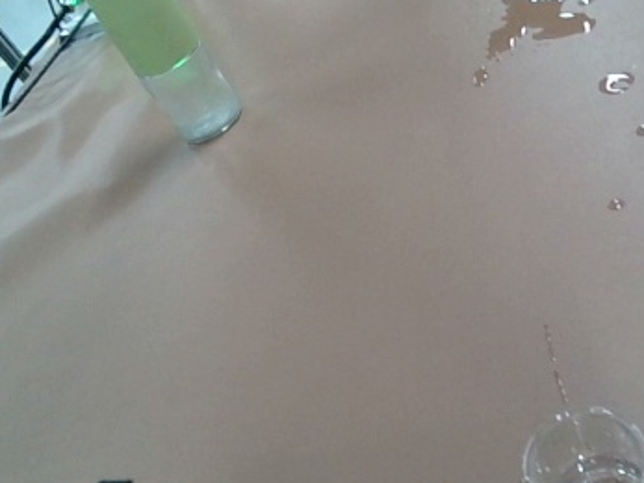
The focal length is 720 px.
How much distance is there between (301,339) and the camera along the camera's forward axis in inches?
18.55

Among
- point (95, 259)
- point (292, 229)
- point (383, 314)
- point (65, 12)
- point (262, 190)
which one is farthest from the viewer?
point (65, 12)

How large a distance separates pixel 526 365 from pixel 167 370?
0.255 metres

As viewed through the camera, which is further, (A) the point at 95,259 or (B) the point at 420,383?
(A) the point at 95,259

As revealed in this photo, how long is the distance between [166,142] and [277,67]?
14.4 centimetres

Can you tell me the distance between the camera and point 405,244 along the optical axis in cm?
49.0

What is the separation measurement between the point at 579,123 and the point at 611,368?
211 mm

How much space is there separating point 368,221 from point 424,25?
28.3cm

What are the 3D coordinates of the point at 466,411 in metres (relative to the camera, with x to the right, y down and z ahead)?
(0.077, 0.090, 0.373)

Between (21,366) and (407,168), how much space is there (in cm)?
34.6

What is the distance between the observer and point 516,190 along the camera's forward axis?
0.476m

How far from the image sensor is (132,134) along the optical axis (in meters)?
0.837

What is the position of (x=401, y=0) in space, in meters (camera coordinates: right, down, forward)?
(0.088, -0.262, 0.776)

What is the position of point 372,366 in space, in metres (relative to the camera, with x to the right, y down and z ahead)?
(0.030, 0.074, 0.425)

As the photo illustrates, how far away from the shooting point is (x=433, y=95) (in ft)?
2.000

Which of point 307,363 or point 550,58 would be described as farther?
point 550,58

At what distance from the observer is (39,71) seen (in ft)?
3.896

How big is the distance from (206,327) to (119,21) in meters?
0.310

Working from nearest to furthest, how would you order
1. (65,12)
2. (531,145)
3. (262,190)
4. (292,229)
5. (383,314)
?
(383,314) < (531,145) < (292,229) < (262,190) < (65,12)

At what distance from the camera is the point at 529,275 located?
417 millimetres

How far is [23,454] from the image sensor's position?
520 millimetres

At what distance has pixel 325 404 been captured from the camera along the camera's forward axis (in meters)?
0.423

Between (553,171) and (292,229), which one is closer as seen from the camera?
(553,171)
